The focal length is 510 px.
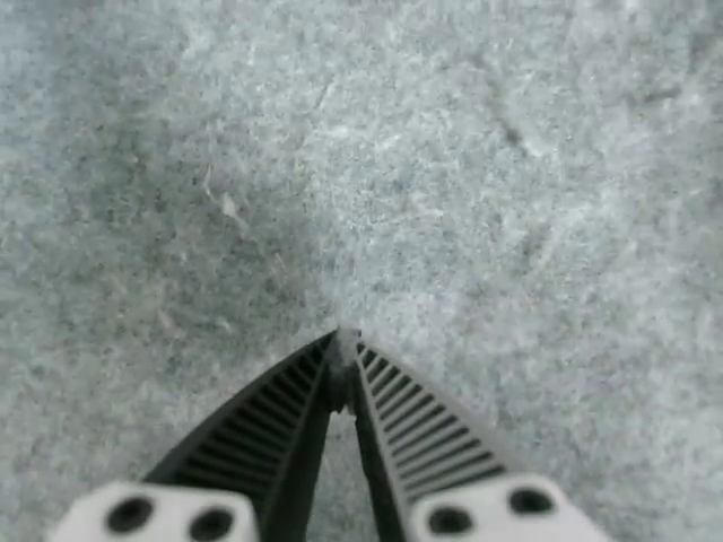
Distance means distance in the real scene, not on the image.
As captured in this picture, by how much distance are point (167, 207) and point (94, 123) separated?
3.6 cm

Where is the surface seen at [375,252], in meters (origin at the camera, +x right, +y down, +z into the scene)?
(0.004, -0.006, 0.160)

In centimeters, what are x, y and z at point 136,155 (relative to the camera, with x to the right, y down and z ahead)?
(-7.2, -3.6, 16.2)

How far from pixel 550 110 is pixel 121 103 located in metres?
0.135

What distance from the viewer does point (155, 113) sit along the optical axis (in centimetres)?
16.2

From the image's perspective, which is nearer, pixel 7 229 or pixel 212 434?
pixel 212 434

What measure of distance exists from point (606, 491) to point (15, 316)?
7.51 inches

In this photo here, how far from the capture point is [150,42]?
163 millimetres

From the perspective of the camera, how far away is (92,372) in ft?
0.521

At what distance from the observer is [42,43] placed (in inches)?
6.44

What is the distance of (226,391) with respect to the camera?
15.8 centimetres

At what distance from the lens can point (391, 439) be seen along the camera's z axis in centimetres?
8.9

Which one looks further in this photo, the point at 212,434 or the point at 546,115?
the point at 546,115

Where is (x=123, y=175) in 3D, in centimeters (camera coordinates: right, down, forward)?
(-7.5, -3.0, 16.1)

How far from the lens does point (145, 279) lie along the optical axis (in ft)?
0.525

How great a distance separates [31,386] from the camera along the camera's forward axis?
15.9 centimetres

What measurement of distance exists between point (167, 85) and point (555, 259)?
0.134m

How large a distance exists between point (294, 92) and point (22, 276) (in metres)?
0.103

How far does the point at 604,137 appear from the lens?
160 millimetres

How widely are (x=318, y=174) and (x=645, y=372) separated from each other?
0.118 meters
